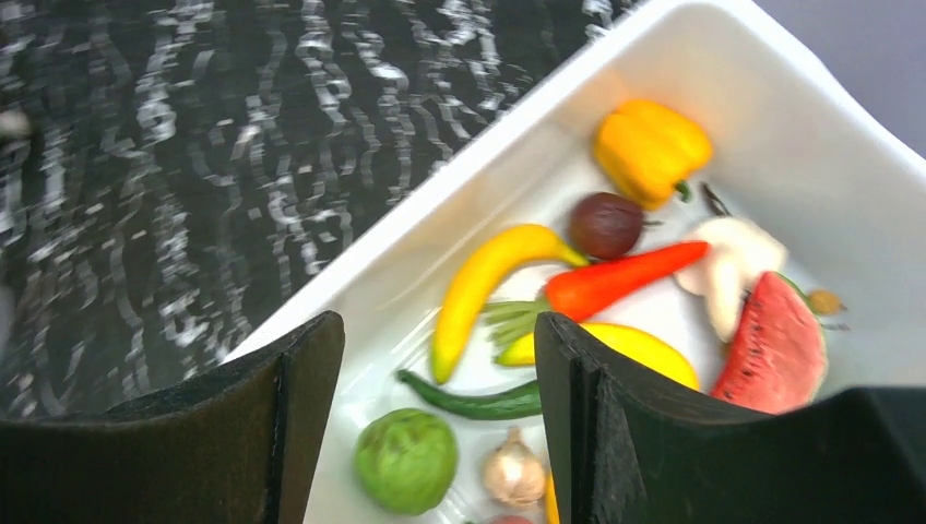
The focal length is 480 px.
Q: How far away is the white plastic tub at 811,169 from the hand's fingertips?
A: Around 32.5 cm
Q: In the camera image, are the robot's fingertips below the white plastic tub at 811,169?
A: Yes
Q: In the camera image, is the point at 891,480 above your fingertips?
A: No
